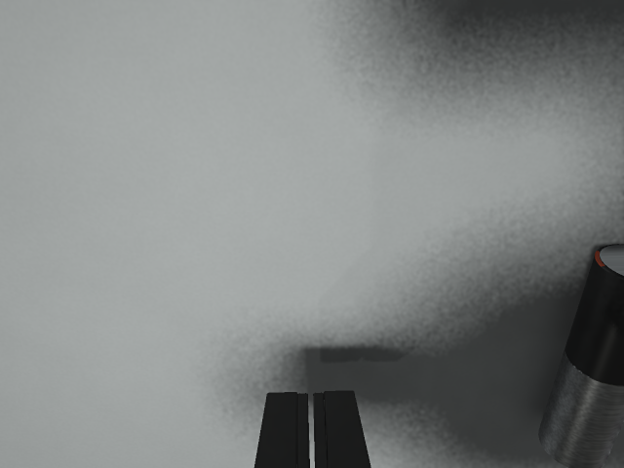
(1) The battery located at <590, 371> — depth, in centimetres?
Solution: 9.3
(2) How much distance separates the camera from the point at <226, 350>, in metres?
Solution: 0.104
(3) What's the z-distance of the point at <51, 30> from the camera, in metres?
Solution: 0.072
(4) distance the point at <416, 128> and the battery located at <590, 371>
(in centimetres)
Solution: 5.9
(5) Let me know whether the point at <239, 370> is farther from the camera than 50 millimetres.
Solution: Yes.
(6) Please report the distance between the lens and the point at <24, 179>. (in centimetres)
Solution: 8.4
